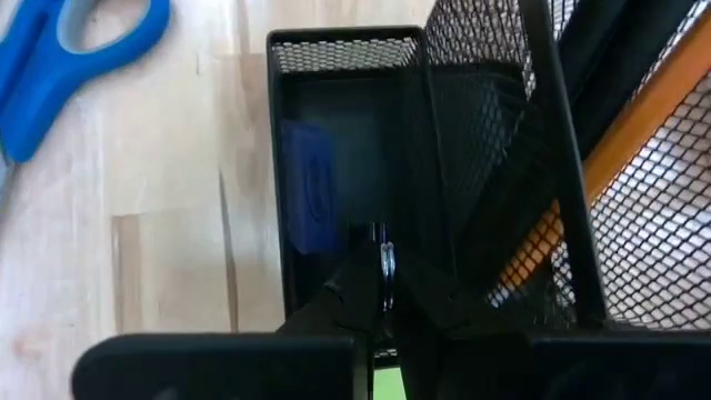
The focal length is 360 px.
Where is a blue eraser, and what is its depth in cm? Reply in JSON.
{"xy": [312, 207], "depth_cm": 13.2}
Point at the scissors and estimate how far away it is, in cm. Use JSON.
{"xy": [48, 66], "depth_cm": 14.0}
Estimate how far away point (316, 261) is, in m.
0.15
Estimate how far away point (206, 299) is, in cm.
14.4
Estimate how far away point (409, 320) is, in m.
0.08
